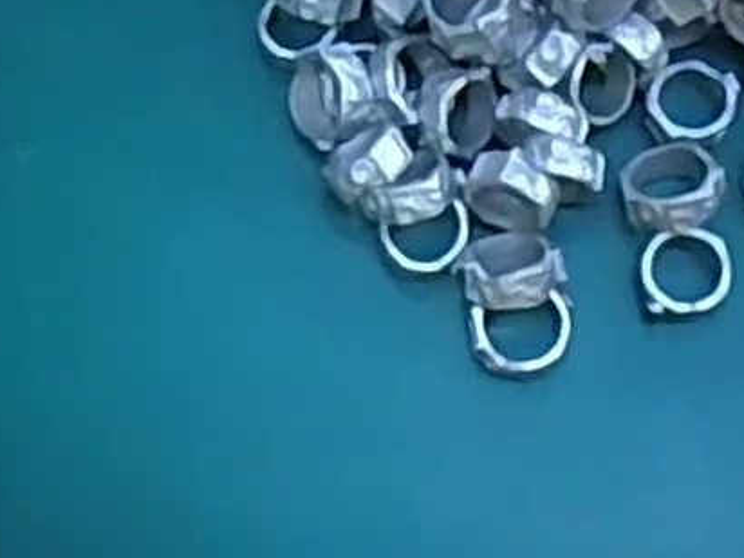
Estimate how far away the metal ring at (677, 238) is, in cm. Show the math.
Endpoints: (638, 273), (733, 273)
Actual size ≈ 2.2 cm
Size in pixels = 733 − 638 = 95 px
Focal length ≈ 1330 px
Distance = focal length × actual size / size in pixels = 1330 × 2.2 / 95 = 30.8 cm
